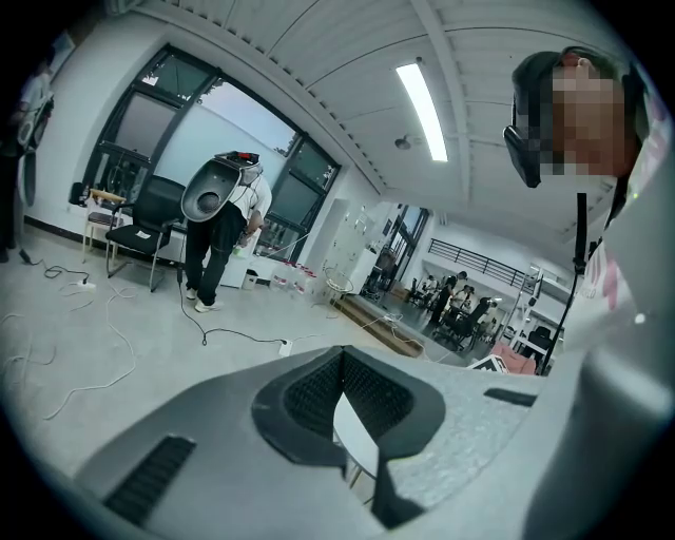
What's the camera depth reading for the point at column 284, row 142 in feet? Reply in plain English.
The depth is 7.1 ft.
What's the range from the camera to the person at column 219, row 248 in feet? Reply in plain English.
The camera is 3.7 ft from the person at column 219, row 248.
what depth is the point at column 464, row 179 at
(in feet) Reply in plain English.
Looks like 6.0 ft.
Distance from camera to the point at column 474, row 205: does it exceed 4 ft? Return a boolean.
True
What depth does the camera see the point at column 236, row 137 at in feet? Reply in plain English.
The camera is 5.5 ft from the point at column 236, row 137.
